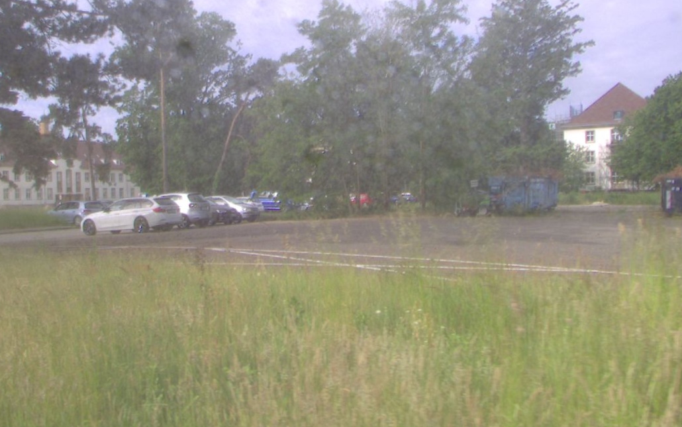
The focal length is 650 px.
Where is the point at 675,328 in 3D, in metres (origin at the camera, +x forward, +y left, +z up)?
(3.53, -1.68, -0.56)

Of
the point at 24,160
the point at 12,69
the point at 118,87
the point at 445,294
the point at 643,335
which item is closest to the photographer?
the point at 643,335

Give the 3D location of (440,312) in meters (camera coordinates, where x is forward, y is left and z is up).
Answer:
(5.21, -0.76, -0.74)

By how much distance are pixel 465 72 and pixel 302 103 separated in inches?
312

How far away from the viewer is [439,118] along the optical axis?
28.0 metres

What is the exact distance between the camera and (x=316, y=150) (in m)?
31.4

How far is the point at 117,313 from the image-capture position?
16.5 ft

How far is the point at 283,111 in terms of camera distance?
97.6 ft

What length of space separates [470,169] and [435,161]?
6.10ft

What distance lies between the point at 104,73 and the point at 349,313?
14.5 m

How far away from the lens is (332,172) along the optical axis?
3405 centimetres

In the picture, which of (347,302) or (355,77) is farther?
(355,77)

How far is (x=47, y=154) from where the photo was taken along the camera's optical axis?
128 ft

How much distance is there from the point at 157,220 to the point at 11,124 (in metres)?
21.6

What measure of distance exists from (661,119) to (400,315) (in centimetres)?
7661

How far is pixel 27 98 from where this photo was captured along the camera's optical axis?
16961mm

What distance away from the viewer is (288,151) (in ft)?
114

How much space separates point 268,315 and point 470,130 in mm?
25784

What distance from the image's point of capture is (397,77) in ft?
105

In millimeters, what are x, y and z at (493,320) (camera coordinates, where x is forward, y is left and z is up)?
(4527, -1007, -689)

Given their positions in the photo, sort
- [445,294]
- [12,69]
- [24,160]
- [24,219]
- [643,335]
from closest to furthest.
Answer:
[643,335] < [445,294] < [12,69] < [24,219] < [24,160]

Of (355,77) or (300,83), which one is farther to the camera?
(300,83)
